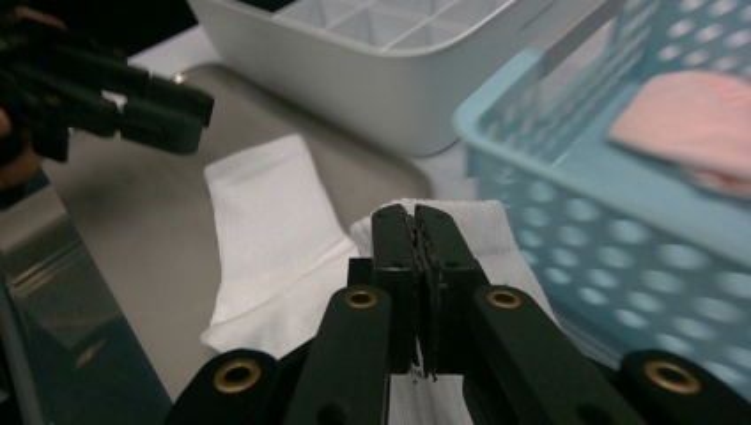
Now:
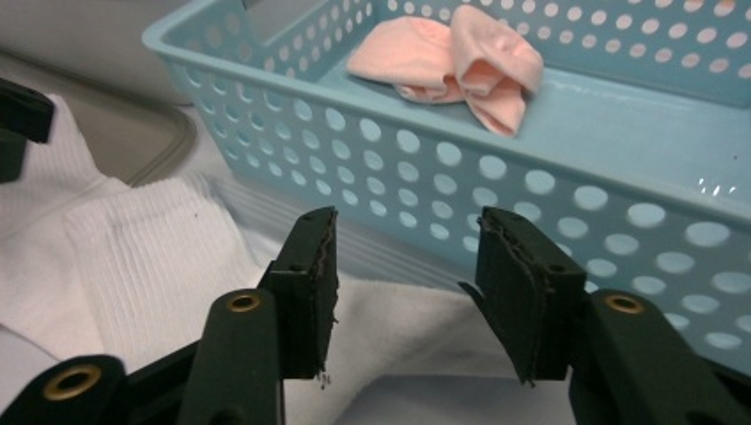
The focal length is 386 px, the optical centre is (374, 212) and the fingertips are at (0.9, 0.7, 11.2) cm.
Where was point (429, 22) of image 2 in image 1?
[728, 81]
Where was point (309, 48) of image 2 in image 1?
[574, 111]
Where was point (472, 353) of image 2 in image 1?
out of view
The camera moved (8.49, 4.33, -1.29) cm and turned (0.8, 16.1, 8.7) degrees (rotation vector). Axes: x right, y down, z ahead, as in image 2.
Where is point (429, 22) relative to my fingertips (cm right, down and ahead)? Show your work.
Match in image 1: (728, 81)
Lens distortion: small
With the camera's turn undone = (728, 81) rotated by (-0.8, -16.1, -8.7) degrees = (547, 73)
Parallax in x = 547 - 429 = 118 px
Pixels from centre = 547 - 374 = 173 px
Depth = (focal length · move right - pixels from centre · move ahead) / parallax = (386 · 8.49 - 173 · (-1.29)) / 118 = (3277.14 - (-223.17)) / 118 = 3500.31 / 118 = 29.7 cm
Right of the camera ≈ 4.3 cm
Down from the camera ≈ -14.8 cm
From the fingertips = (right, down, depth) - fingertips = (4.3, -14.8, 29.7) - (0.9, 0.7, 11.2) = (3.4, -15.5, 18.5) cm
Between the fingers? no
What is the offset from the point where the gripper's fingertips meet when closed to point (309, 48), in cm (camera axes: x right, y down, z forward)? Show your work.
Match in image 1: (574, 111)
Lens distortion: small
With the camera's turn undone = (574, 111) rotated by (-0.8, -16.1, -8.7) degrees = (436, 107)
Parallax in x = 436 - 309 = 127 px
Pixels from centre = 436 - 374 = 62 px
Depth = (focal length · move right - pixels from centre · move ahead) / parallax = (386 · 8.49 - 62 · (-1.29)) / 127 = (3277.14 - (-79.98)) / 127 = 3357.12 / 127 = 26.4 cm
Right of the camera = (x - centre x) · depth / focal length = (309 - 374) · 26.4 / 386 = -4.4 cm
Down from the camera = (y - centre y) · depth / focal length = (48 - 212) · 26.4 / 386 = -11.2 cm
From the fingertips = (right, down, depth) - fingertips = (-4.4, -11.2, 26.4) - (0.9, 0.7, 11.2) = (-5.3, -11.9, 15.2) cm
Between the fingers? no
